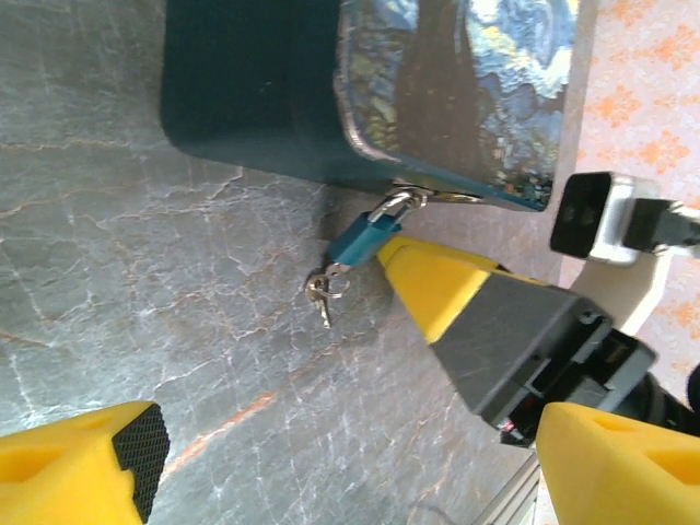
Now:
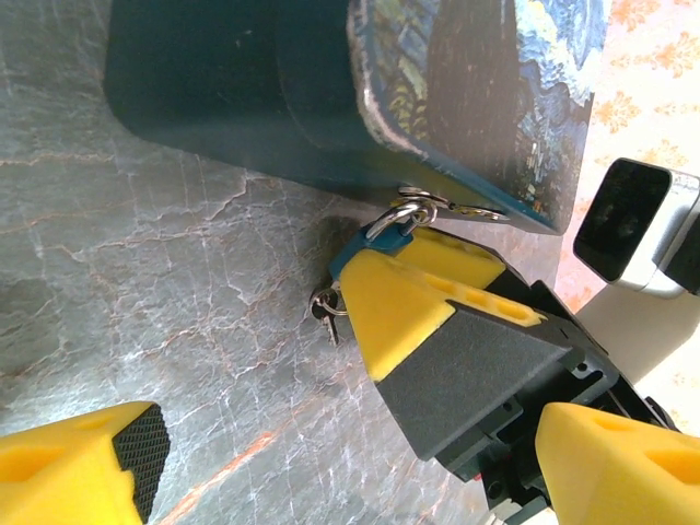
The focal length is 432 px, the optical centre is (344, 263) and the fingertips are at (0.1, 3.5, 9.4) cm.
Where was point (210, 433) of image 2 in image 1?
[215, 387]
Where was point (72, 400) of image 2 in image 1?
[98, 345]
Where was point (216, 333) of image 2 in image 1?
[218, 298]
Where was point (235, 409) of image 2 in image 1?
[237, 368]
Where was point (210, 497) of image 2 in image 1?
[217, 444]
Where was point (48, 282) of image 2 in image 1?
[78, 245]
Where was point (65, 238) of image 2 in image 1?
[91, 209]
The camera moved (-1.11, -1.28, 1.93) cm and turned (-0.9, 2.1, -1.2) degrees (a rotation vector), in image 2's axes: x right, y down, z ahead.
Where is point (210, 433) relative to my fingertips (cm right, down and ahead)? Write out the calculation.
Match in image 1: (215, 387)
Lens distortion: small
Corrected for the turn = (215, 387) rotated by (0.9, -2.1, 1.2) degrees = (196, 378)
Parallax in y = 378 - 433 = -55 px
Pixels from centre = 378 - 263 = 115 px
Depth = (focal length × move down - pixels from centre × move ahead) / parallax = (432 × (-1.28) - 115 × 1.93) / (-55) = (-552.96 - 221.95) / (-55) = -774.91 / (-55) = 14.1 cm
Right of the camera = (x - centre x) × depth / focal length = (210 - 344) × 14.1 / 432 = -4.4 cm
Down from the camera = (y - centre y) × depth / focal length = (433 - 263) × 14.1 / 432 = 5.5 cm
Offset = (right, down, depth) - fingertips = (-4.4, 5.5, 14.1) - (0.1, 3.5, 9.4) = (-4.5, 2.0, 4.7) cm
If I closed now, would that point be between the fingertips? no
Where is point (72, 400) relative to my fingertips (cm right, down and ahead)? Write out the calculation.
Match in image 1: (98, 345)
Lens distortion: small
Corrected for the turn = (98, 345) rotated by (0.9, -2.1, 1.2) degrees = (76, 334)
Parallax in y = 334 - 400 = -66 px
Pixels from centre = 334 - 263 = 71 px
Depth = (focal length × move down - pixels from centre × move ahead) / parallax = (432 × (-1.28) - 71 × 1.93) / (-66) = (-552.96 - 137.03) / (-66) = -689.99 / (-66) = 10.5 cm
Right of the camera = (x - centre x) × depth / focal length = (72 - 344) × 10.5 / 432 = -6.6 cm
Down from the camera = (y - centre y) × depth / focal length = (400 - 263) × 10.5 / 432 = 3.3 cm
Offset = (right, down, depth) - fingertips = (-6.6, 3.3, 10.5) - (0.1, 3.5, 9.4) = (-6.7, -0.2, 1.1) cm
If I closed now, would that point be between the fingertips? no
